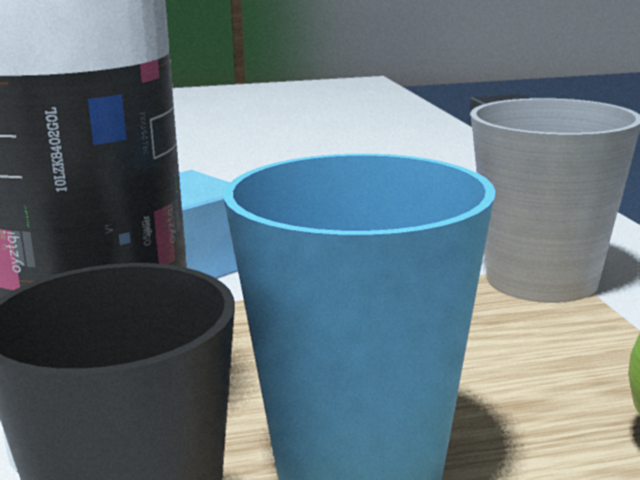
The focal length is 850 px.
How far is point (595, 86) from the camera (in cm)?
489.9
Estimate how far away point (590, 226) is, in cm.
43.1
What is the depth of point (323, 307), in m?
0.253
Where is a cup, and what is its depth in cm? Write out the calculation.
Pixel: (359, 306)
Endpoints: (246, 316), (471, 316)
Size in pixels = 471 - 246 = 225 px
True size: about 7.3 cm
Distance = focal length * true size / size in pixels = 850 * 7.3 / 225 = 27.6 cm
